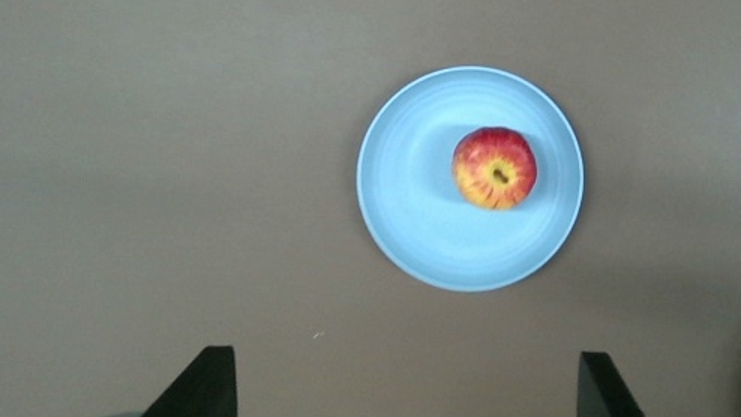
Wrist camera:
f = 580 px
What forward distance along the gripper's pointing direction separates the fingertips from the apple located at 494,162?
313 millimeters.
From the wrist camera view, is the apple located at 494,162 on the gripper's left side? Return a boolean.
False
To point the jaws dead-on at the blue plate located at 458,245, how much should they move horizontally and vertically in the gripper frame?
23 millimeters right / 43 millimeters down.
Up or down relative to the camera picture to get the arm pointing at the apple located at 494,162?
Up.
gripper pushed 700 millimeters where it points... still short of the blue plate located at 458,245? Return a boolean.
False
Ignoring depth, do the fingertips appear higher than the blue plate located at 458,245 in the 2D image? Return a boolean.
False.
